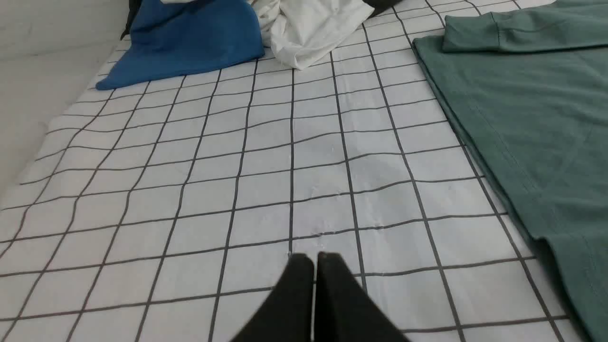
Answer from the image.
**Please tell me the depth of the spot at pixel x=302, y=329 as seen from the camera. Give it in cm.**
7.7 centimeters

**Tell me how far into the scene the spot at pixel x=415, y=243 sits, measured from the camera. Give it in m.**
0.282 meters

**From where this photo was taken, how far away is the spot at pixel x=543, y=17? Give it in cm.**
46.5 centimeters

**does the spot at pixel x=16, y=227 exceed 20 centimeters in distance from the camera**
yes

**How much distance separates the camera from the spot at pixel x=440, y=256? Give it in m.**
0.272 meters

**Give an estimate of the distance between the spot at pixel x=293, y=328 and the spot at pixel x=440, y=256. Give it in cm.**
21.5 centimeters

